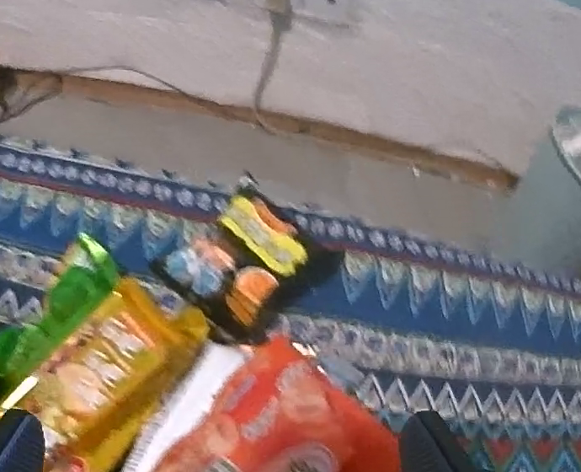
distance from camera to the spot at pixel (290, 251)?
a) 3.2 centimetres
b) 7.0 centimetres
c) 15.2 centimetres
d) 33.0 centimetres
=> d) 33.0 centimetres
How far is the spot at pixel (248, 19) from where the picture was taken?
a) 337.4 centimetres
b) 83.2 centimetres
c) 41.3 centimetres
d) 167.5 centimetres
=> b) 83.2 centimetres
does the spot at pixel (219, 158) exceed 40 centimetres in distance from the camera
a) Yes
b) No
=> a) Yes
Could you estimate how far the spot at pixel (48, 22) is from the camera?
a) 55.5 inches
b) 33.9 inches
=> b) 33.9 inches
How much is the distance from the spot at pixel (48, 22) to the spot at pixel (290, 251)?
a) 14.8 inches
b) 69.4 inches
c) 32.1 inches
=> c) 32.1 inches
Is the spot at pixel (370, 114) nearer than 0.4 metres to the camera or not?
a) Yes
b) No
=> b) No
